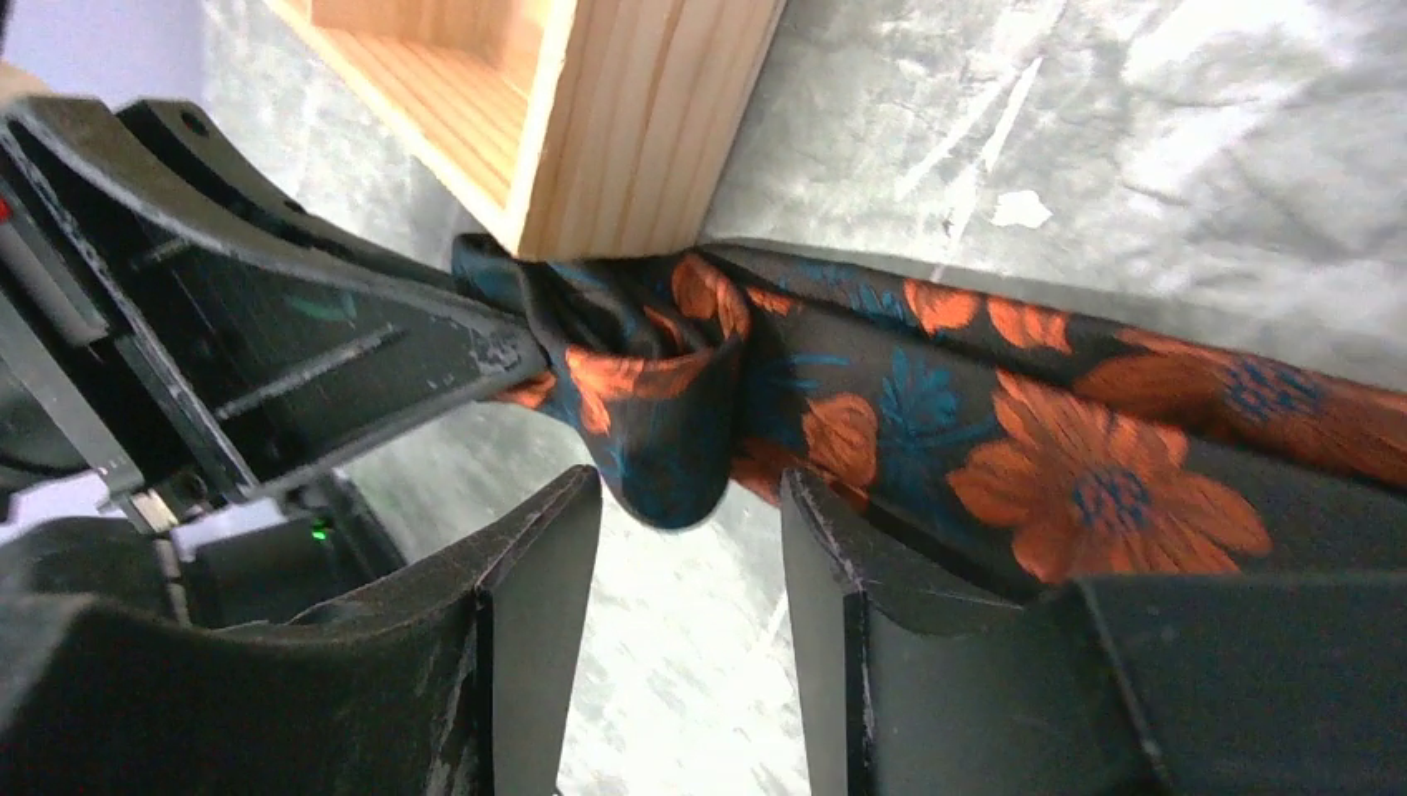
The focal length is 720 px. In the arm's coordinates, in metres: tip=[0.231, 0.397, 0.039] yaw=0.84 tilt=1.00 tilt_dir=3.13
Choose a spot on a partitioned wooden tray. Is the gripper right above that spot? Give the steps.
Partitioned wooden tray: at (564, 103)
Going straight down, the gripper lands at: (709, 478)
Error right in the picture ~ -0.007 m
Error up in the picture ~ 0.073 m
Picture right, in the arm's axes = (cos(yaw), sin(yaw)) = (cos(0.84), sin(0.84)) = (0.667, 0.745)
Picture up, in the arm's axes = (-sin(yaw), cos(yaw)) = (-0.745, 0.667)
Move = error right * picture right + error up * picture up = -0.007 * (0.667, 0.745) + 0.073 * (-0.745, 0.667) = (-0.059, 0.043) m
Target = tip + move = (0.231, 0.397) + (-0.059, 0.043) = (0.172, 0.440) m
Length of the move = sqrt((-0.059)**2 + 0.043**2) = 0.073 m
Lined up (within 0.02 m)? 0.073 >= 0.02, so no
